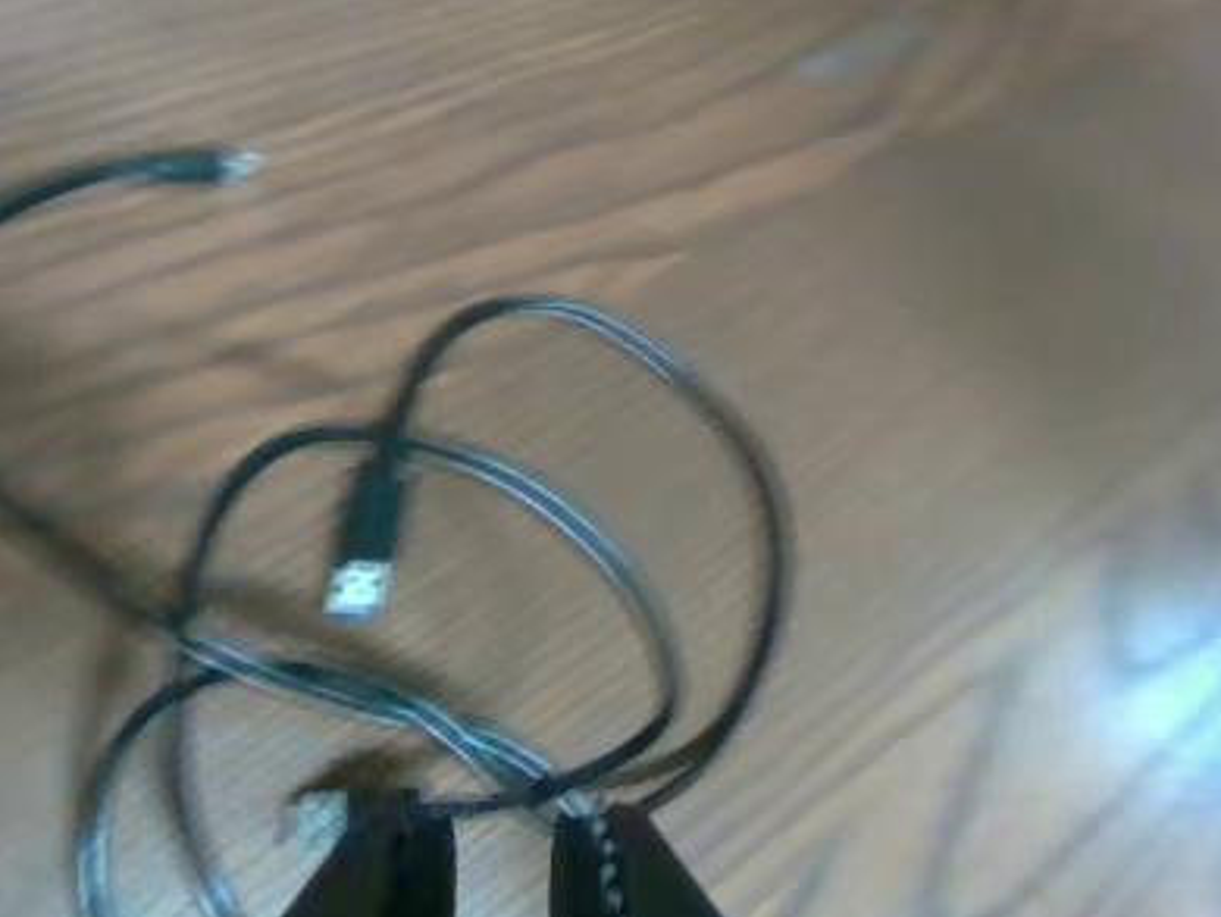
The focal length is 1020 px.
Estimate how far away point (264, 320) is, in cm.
28.3
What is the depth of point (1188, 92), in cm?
51.3
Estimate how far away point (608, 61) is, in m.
0.360
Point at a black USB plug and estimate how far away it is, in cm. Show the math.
Position in the image: (367, 536)
Endpoints: (352, 618), (385, 465)
Apparent size = sqrt((385 - 352)**2 + (618 - 465)**2) = 157 px
Actual size ~ 4.3 cm
Distance = focal length * actual size / apparent size = 1020 * 4.3 / 157 = 27.9 cm
